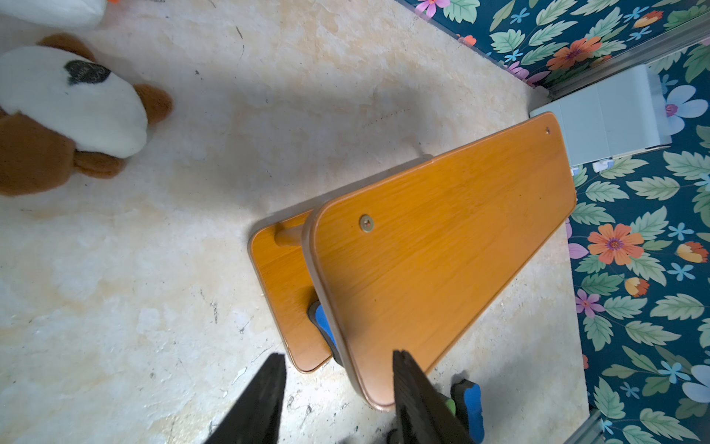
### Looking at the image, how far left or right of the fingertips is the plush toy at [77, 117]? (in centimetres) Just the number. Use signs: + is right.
-16.4

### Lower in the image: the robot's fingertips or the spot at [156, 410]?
the spot at [156, 410]

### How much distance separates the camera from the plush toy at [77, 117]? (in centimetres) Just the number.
15.2

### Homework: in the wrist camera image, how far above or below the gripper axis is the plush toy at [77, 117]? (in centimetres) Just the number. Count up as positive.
7.4

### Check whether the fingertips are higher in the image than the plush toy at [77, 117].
no

